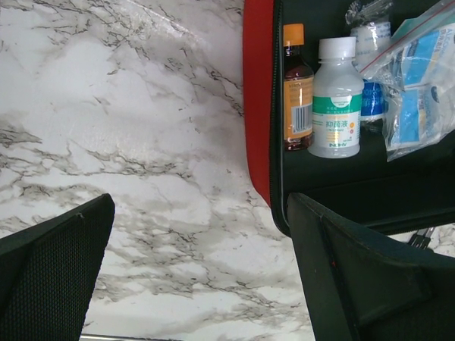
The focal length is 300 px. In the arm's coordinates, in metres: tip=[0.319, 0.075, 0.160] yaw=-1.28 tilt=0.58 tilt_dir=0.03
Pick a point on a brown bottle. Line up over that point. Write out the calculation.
Brown bottle: pixel (299, 75)
Where the gripper would land: (180, 136)
Gap right in the picture ≈ 0.091 m
Gap up in the picture ≈ 0.057 m
Picture right, in the arm's axes = (cos(yaw), sin(yaw)) = (cos(-1.28), sin(-1.28)) = (0.287, -0.958)
Picture up, in the arm's axes = (-sin(yaw), cos(yaw)) = (0.958, 0.287)
Move = gap right × picture right + gap up × picture up = 0.091 × (0.287, -0.958) + 0.057 × (0.958, 0.287) = (0.081, -0.071) m
New position = tip + move = (0.319, 0.075) + (0.081, -0.071) = (0.400, 0.004) m
Length of the move = √(0.081² + (-0.071)²) = 0.108 m
Lined up before the move (within 0.02 m)? 0.108 ≥ 0.02, so no
